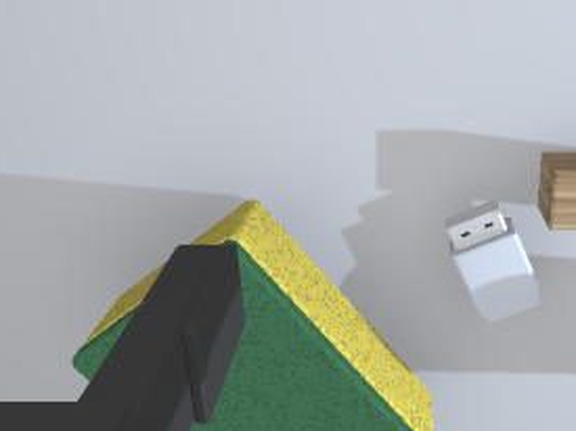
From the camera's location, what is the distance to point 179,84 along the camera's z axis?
0.682ft

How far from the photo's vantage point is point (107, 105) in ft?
0.70

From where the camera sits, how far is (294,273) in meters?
0.21

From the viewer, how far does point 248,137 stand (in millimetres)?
211

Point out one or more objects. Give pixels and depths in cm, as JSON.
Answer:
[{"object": "sponge", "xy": [296, 386], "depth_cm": 20.2}, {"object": "plug", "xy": [493, 262], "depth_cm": 20.1}]

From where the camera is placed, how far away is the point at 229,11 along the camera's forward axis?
0.643 ft

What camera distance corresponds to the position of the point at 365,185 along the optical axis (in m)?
0.21
